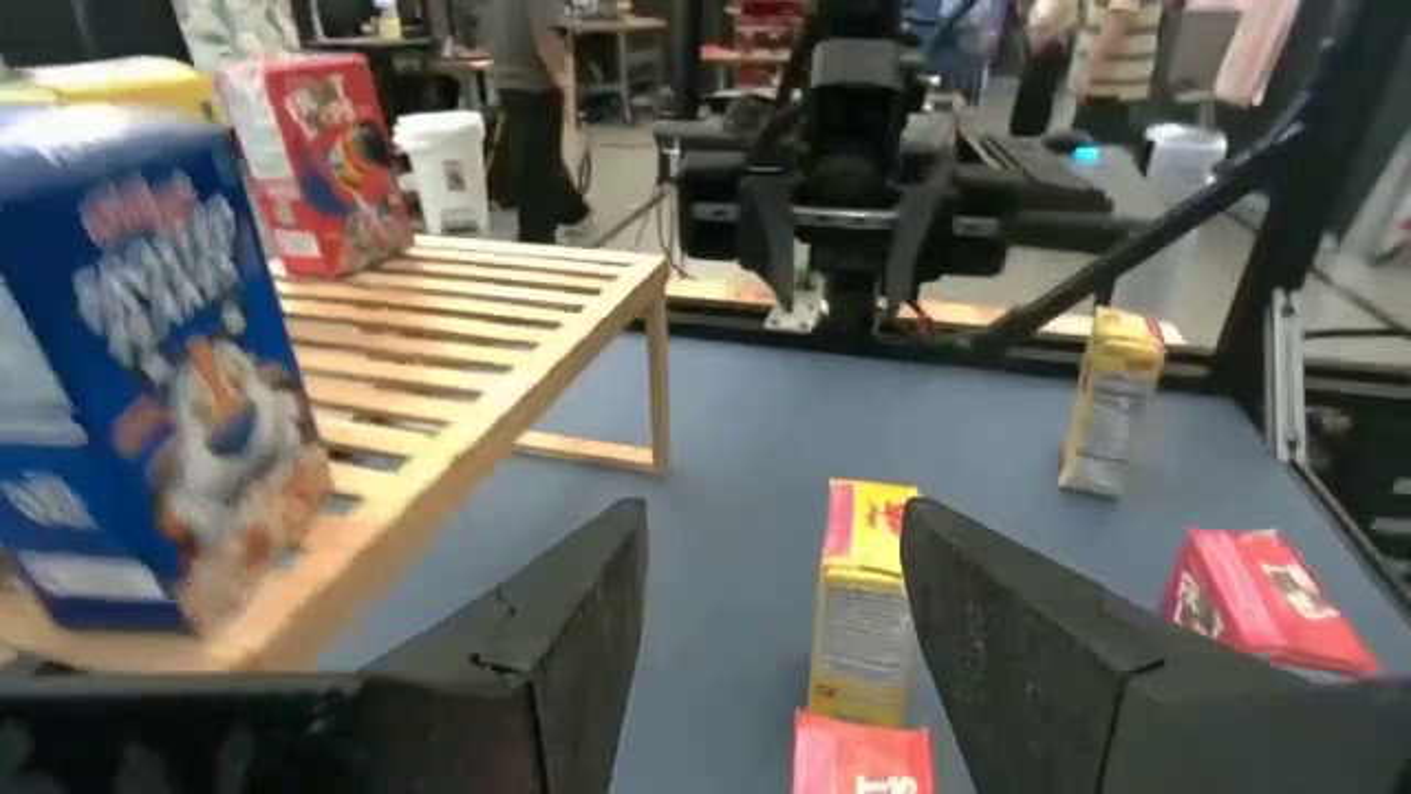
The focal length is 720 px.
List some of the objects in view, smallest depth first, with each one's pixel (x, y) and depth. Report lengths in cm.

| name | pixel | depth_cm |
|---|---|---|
| blue cereal box | [159, 448] | 17.1 |
| red small box | [1248, 592] | 26.8 |
| yellow small box | [863, 647] | 29.1 |
| yellow small box | [148, 82] | 31.8 |
| wooden slatted rack | [426, 369] | 33.2 |
| red cereal box | [314, 137] | 41.2 |
| yellow small box | [1123, 358] | 47.1 |

